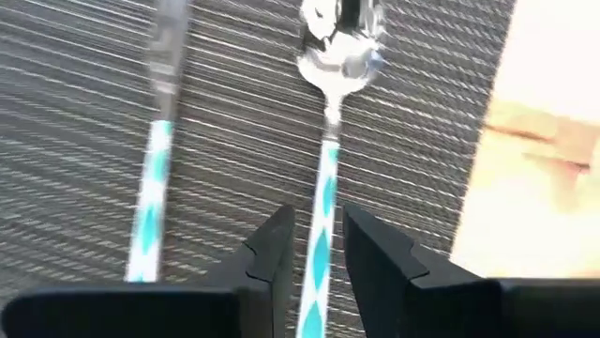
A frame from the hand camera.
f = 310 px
<question>What lateral offset do the fingertips have to make up to be aligned with the spoon at (x=327, y=141), in inches?</question>
<answer>Right: 0.2 inches</answer>
